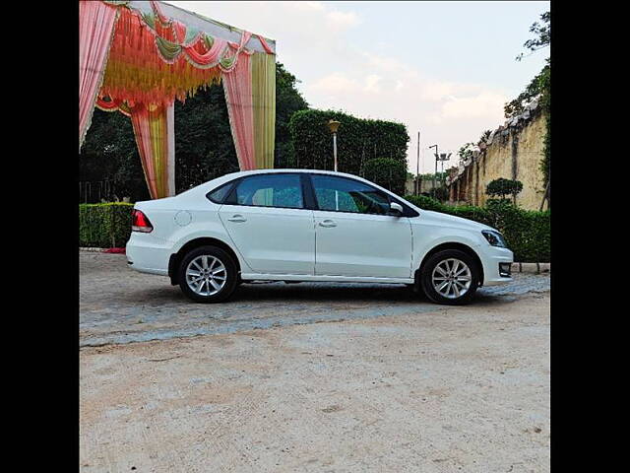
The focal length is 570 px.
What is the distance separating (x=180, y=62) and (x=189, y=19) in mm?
1432

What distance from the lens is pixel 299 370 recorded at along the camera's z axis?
382 cm

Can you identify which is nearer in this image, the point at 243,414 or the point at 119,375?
the point at 243,414

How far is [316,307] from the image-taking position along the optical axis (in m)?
6.27

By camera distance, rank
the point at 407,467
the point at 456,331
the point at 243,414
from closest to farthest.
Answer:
the point at 407,467 < the point at 243,414 < the point at 456,331

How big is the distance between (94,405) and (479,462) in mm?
2029

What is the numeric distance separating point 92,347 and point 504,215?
766cm

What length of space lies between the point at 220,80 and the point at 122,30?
8.28 ft

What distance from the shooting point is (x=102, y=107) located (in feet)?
43.5

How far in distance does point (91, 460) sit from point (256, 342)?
228cm

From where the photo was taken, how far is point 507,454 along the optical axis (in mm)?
2465

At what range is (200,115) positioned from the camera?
72.5ft

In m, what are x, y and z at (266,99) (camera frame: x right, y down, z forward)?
(-0.97, -2.74, 11.33)

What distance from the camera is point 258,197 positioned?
6.52 metres

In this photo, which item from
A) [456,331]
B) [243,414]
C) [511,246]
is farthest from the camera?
[511,246]

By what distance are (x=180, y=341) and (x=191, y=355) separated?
487 mm

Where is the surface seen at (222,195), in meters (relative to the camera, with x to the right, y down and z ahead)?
(-1.05, -0.47, 6.47)

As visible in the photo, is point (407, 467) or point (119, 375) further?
point (119, 375)

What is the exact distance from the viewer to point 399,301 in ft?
22.4

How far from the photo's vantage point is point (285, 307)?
6262 millimetres

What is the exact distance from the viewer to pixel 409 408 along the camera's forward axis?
3.06 meters

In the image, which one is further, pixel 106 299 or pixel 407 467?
pixel 106 299

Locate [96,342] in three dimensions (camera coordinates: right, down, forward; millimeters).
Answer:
(-1764, 856, 4590)
